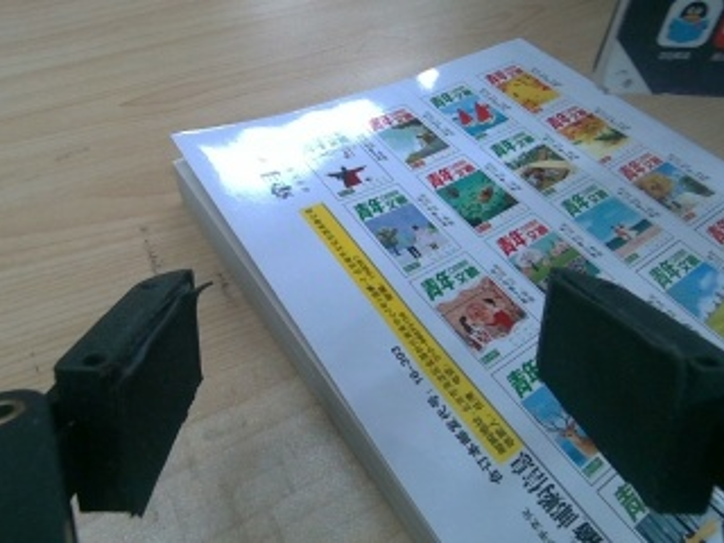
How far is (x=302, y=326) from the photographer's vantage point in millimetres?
138

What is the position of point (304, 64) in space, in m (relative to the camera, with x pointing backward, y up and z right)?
(-0.252, 0.107, -0.030)

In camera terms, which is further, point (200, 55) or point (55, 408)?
point (200, 55)

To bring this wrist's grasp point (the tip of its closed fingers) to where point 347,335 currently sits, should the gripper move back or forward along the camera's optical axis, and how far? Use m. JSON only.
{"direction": "forward", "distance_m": 0.024}

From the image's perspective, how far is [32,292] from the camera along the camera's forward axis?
6.24 inches

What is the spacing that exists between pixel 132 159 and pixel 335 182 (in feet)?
0.303

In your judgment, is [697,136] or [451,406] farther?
[697,136]

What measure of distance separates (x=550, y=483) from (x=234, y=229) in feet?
0.375

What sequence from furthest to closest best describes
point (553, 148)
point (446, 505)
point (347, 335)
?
point (553, 148) → point (347, 335) → point (446, 505)

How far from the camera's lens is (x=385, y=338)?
140 mm

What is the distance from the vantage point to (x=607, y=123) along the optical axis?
0.220m

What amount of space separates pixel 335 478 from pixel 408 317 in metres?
0.050

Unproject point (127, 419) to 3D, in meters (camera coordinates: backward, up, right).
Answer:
(-0.065, -0.021, -0.032)

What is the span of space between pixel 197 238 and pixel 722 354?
0.513 feet

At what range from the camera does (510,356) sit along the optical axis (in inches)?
5.66

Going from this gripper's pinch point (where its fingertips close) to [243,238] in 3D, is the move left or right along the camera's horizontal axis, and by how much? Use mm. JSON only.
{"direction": "left", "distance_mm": 37}

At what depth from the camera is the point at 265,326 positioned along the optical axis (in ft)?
0.525

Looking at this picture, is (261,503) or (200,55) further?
(200,55)

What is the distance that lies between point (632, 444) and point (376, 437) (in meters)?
0.060

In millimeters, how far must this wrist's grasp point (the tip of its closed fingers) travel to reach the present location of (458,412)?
43

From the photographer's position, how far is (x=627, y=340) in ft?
0.258

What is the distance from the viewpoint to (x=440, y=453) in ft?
0.406

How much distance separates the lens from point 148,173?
196mm

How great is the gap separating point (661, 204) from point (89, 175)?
224 mm

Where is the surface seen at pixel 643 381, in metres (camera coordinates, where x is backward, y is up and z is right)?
(-0.075, -0.016, 0.041)

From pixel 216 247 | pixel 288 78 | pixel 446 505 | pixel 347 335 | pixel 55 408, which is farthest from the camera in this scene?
pixel 288 78

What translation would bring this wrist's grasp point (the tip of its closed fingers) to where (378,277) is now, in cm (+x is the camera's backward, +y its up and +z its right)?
(-4.0, 0.6, 0.6)
